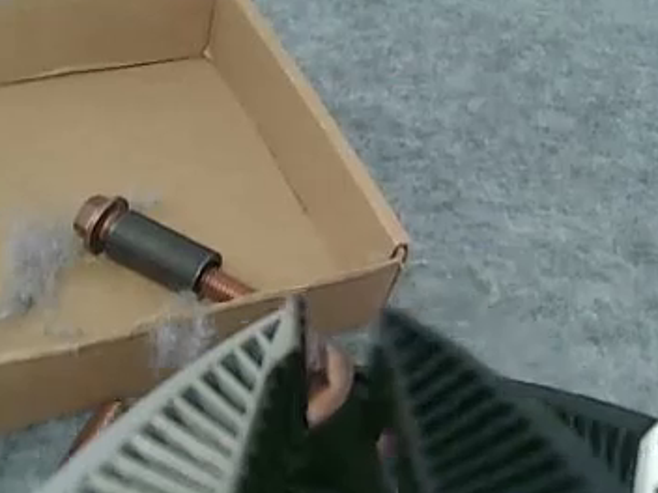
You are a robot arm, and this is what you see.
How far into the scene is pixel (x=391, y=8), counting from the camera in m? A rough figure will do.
0.47
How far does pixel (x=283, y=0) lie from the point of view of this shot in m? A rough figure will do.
0.46
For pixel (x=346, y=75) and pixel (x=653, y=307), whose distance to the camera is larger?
pixel (x=346, y=75)
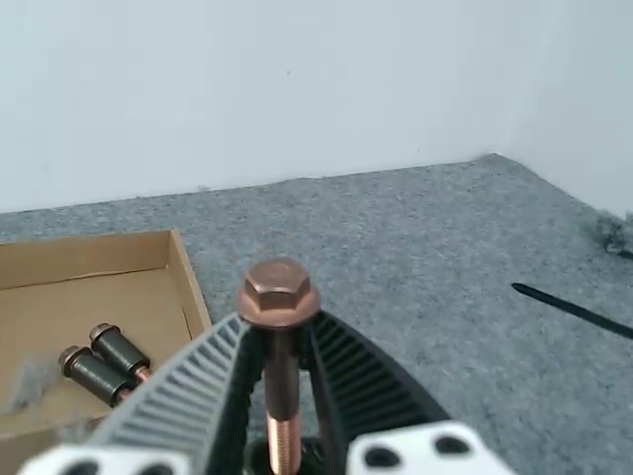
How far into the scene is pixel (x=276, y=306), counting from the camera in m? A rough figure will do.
0.11
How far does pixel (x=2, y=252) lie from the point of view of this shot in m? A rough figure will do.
0.36
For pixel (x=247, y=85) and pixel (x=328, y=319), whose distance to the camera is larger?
pixel (x=247, y=85)
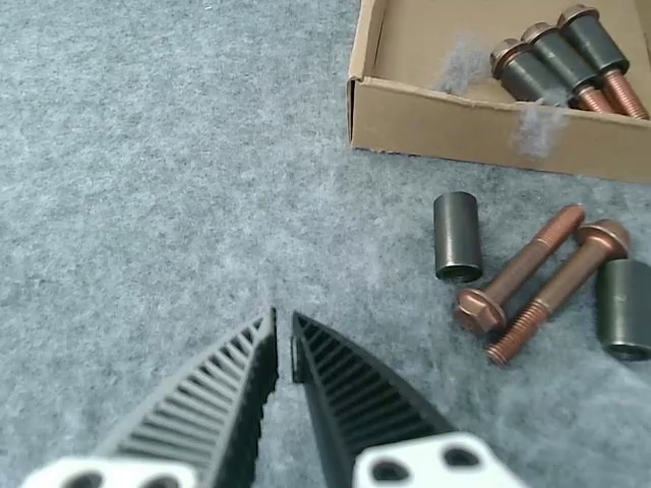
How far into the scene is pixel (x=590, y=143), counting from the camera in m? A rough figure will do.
0.20
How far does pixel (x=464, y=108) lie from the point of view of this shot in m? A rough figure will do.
0.20
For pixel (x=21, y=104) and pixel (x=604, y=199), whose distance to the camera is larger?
pixel (x=21, y=104)
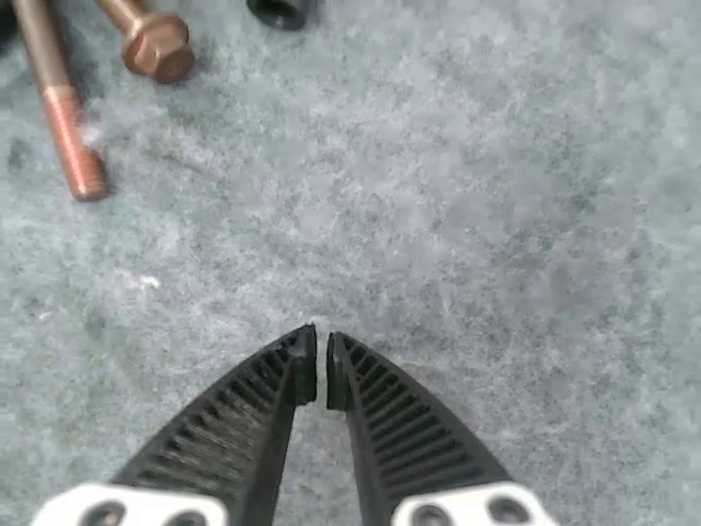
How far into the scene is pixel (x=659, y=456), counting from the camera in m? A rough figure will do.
0.15
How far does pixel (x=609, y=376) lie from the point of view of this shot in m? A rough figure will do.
0.16
